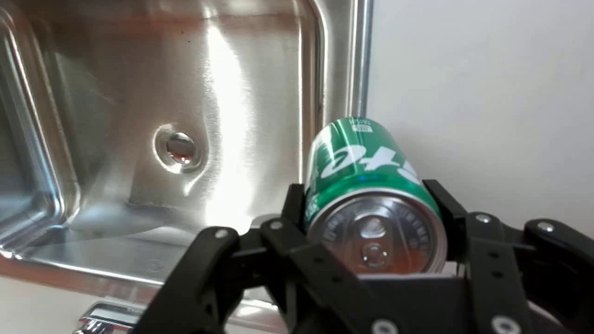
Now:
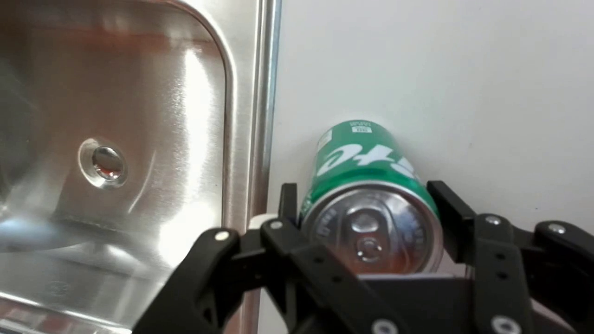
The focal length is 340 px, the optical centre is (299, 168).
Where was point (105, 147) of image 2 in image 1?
[178, 133]
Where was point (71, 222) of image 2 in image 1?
[149, 208]
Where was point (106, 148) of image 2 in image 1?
[180, 134]
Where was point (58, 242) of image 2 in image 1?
[141, 226]
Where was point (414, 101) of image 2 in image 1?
[516, 45]
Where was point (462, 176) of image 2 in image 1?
[567, 116]
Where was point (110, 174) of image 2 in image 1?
[182, 159]
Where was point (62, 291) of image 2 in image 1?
[156, 269]
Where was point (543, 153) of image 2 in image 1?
out of view
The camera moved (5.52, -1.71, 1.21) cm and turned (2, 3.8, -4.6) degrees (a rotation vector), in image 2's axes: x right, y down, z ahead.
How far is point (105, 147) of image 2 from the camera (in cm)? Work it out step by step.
Match in image 1: (178, 133)
Lens distortion: small
Without the rotation = (178, 133) rotated by (-2, -3.8, 4.6) degrees = (155, 133)
Parallax in x = 155 − 105 = 50 px
Pixels from centre = 155 − 299 = -144 px
Depth = (focal length × move right − pixels from centre × move ahead) ÷ parallax = (340 × 5.52 − (-144) × 1.21) ÷ 50 = (1876.8 − (-174.24)) ÷ 50 = 2051.04 ÷ 50 = 41.0 cm
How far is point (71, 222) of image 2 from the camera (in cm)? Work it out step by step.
Match in image 1: (149, 208)
Lens distortion: small
Without the rotation = (149, 208) rotated by (-2, -3.8, 4.6) degrees = (117, 208)
Parallax in x = 117 − 71 = 46 px
Pixels from centre = 117 − 299 = -182 px
Depth = (focal length × move right − pixels from centre × move ahead) ÷ parallax = (340 × 5.52 − (-182) × 1.21) ÷ 46 = (1876.8 − (-220.22)) ÷ 46 = 2097.02 ÷ 46 = 45.6 cm
